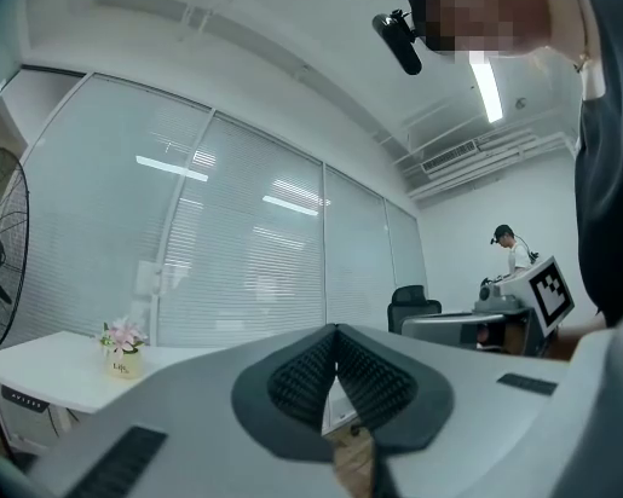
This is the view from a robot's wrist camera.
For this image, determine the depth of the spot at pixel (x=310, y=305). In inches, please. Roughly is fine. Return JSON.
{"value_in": 51}
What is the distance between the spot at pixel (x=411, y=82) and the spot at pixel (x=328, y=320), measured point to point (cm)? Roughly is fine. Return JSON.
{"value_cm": 278}
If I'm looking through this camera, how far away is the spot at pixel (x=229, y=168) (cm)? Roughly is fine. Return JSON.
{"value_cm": 114}
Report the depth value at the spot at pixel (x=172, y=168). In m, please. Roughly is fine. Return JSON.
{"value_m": 0.91}
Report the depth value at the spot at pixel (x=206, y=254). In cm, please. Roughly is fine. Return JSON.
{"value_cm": 97}
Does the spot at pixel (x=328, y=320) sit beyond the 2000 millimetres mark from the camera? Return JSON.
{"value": false}
